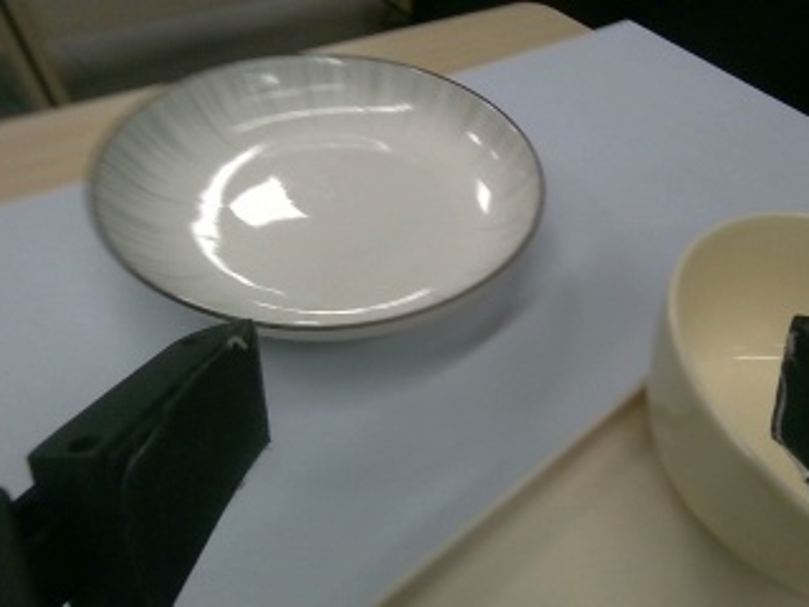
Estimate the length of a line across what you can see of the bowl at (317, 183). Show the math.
Physical span ≈ 17.2 cm
Edge pixels: (89, 197), (542, 197)
Span in the image = 542 − 89 = 453 px
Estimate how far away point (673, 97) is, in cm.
36.1
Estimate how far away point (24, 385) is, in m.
0.18
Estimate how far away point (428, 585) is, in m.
0.15
